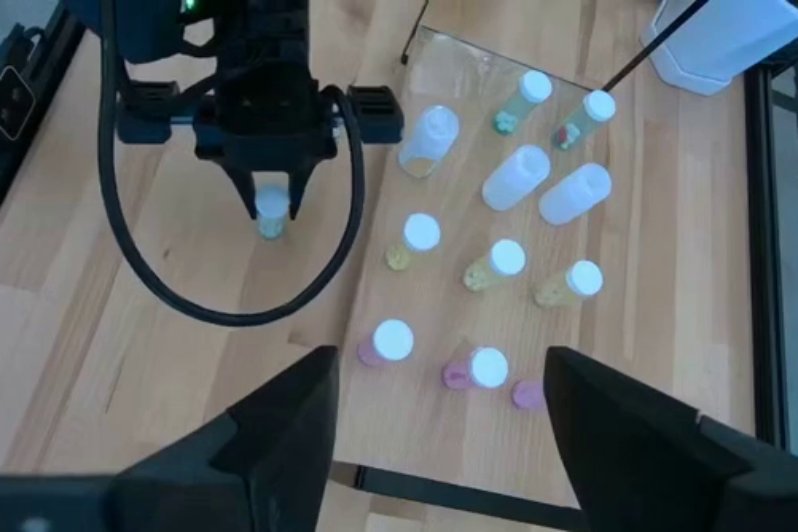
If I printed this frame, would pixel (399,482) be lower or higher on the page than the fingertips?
Lower
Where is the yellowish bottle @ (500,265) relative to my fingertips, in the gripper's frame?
Right: 69 millimeters / down: 62 millimeters / forward: 258 millimeters
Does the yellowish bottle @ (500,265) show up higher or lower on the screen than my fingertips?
Higher
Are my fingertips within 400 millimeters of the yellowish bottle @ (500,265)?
Yes
